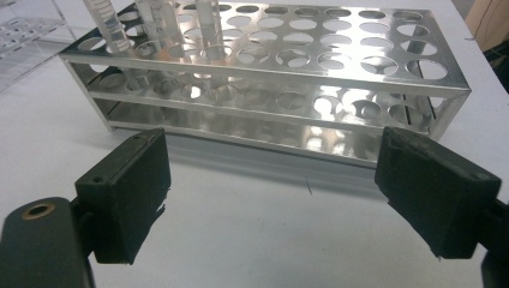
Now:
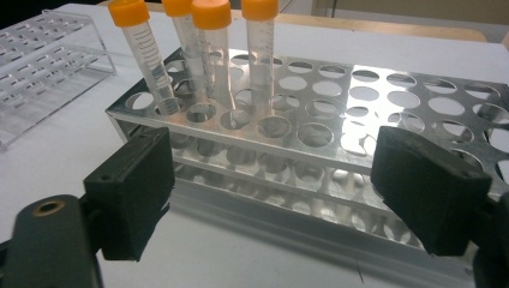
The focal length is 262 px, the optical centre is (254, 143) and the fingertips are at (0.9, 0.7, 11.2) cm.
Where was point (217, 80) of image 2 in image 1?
[167, 23]
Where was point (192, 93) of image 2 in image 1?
[144, 34]
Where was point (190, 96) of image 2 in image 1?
[141, 36]
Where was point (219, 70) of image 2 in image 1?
[167, 15]
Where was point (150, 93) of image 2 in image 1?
[103, 37]
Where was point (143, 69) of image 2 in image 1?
[95, 17]
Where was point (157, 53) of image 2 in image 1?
[110, 5]
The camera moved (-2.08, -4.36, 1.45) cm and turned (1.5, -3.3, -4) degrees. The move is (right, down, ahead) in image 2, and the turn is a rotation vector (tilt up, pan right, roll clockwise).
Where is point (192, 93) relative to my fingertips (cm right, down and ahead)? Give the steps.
Match in image 1: (144, 34)
Lens distortion: small
With the camera's turn undone = (144, 34) rotated by (-1.5, 3.3, 4) degrees = (170, 38)
Shift in y = 38 − 93 = -55 px
Pixels from centre = 38 − 143 = -105 px
Depth = (focal length × move down − pixels from centre × move ahead) / shift = (262 × (-4.36) − (-105) × 1.45) / (-55) = (-1142.32 − (-152.25)) / (-55) = -990.07 / (-55) = 18.0 cm
Right of the camera = (x − centre x) × depth / focal length = (192 − 254) × 18.0 / 262 = -4.3 cm
Down from the camera = (y − centre y) × depth / focal length = (93 − 143) × 18.0 / 262 = -3.4 cm
From the fingertips = (right, down, depth) − fingertips = (-4.3, -3.4, 18.0) − (0.9, 0.7, 11.2) = (-5.2, -4.1, 6.8) cm
Between the fingers? no
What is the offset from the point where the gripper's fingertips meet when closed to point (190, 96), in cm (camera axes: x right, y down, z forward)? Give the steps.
Match in image 1: (141, 36)
Lens distortion: small
With the camera's turn undone = (141, 36) rotated by (-1.5, 3.3, 4) degrees = (167, 39)
Shift in y = 39 − 96 = -57 px
Pixels from centre = 39 − 143 = -104 px
Depth = (focal length × move down − pixels from centre × move ahead) / shift = (262 × (-4.36) − (-104) × 1.45) / (-57) = (-1142.32 − (-150.8)) / (-57) = -991.52 / (-57) = 17.4 cm
Right of the camera = (x − centre x) × depth / focal length = (190 − 254) × 17.4 / 262 = -4.3 cm
Down from the camera = (y − centre y) × depth / focal length = (96 − 143) × 17.4 / 262 = -3.1 cm
From the fingertips = (right, down, depth) − fingertips = (-4.3, -3.1, 17.4) − (0.9, 0.7, 11.2) = (-5.2, -3.8, 6.2) cm
Between the fingers? no
